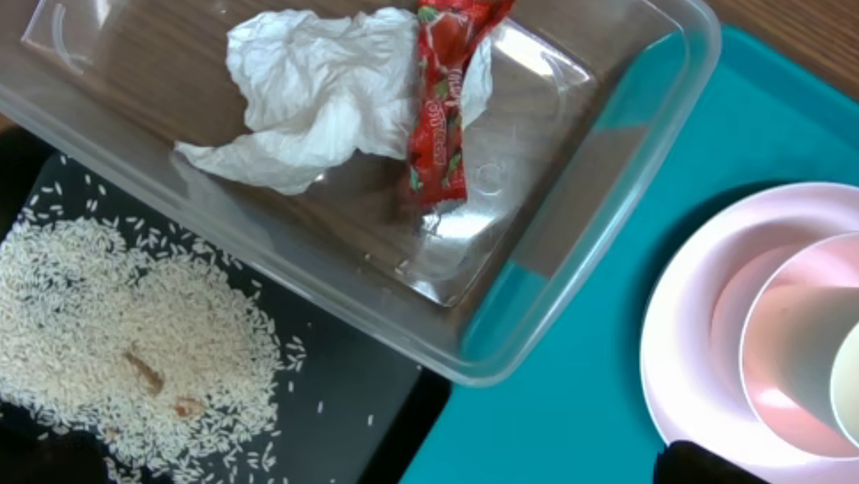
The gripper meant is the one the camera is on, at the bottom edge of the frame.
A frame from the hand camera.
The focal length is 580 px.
left or right from the gripper to the black tray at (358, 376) ... left
lateral correction for the red wrapper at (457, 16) ... 0.04 m to the right
TCP to the red wrapper along tool axis ... 0.25 m
the black tray forward offset from the gripper tips along the gripper's pointing direction ... 0.21 m
